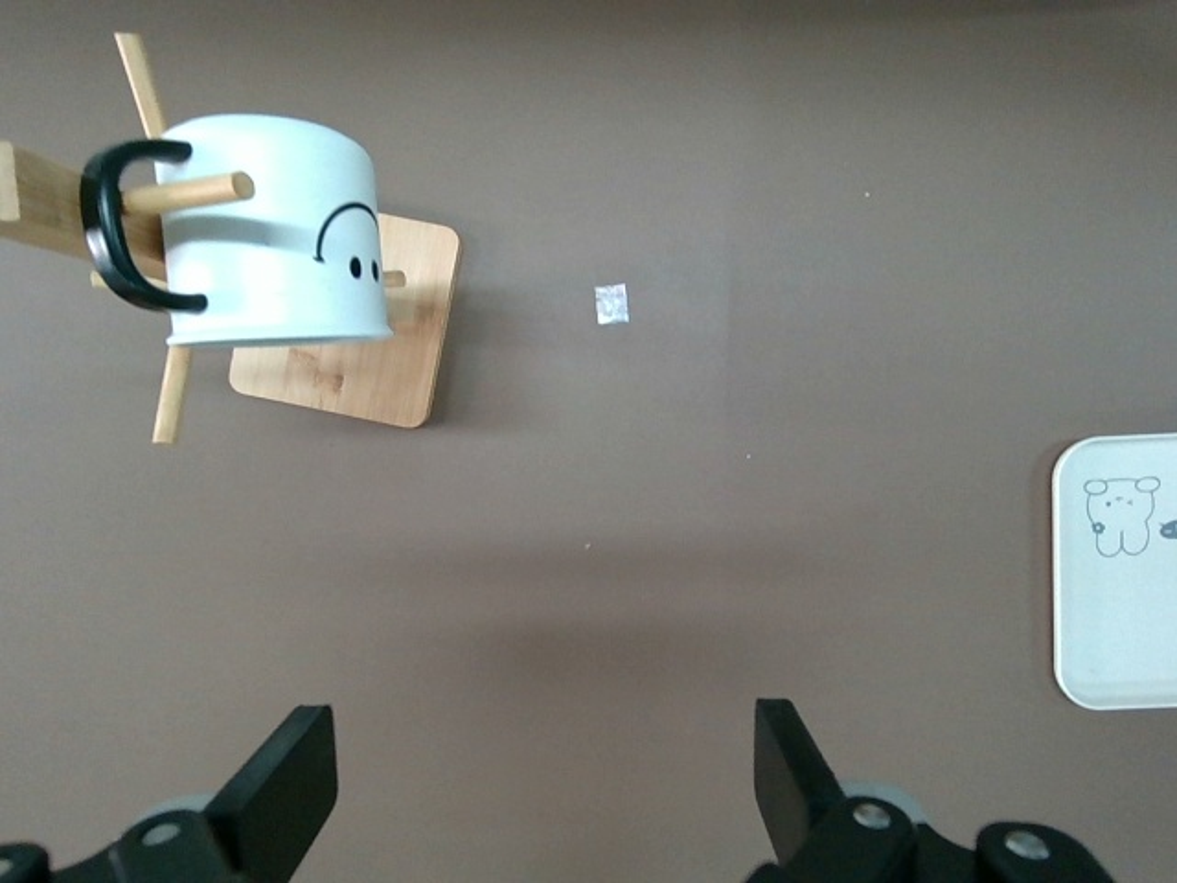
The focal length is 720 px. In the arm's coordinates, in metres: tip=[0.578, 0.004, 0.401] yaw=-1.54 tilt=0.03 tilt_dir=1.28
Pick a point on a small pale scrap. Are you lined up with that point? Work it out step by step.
Small pale scrap: pixel (611, 306)
Going straight down, the gripper lands at: (599, 487)
Gap right in the picture: about 0.012 m
Gap up in the picture: about 0.143 m
Picture right, in the arm's axes = (cos(yaw), sin(yaw)) = (cos(-1.54), sin(-1.54)) = (0.031, -1.000)
Picture up, in the arm's axes = (-sin(yaw), cos(yaw)) = (1.000, 0.031)
Move = gap right * picture right + gap up * picture up = 0.012 * (0.031, -1.000) + 0.143 * (1.000, 0.031) = (0.143, -0.008) m
Goal = tip + move = (0.578, 0.004) + (0.143, -0.008) = (0.721, -0.004) m
Distance to move = sqrt(0.143^2 + (-0.008)^2) = 0.143 m
Lined up (within 0.02 m)? 0.143 >= 0.02, so no
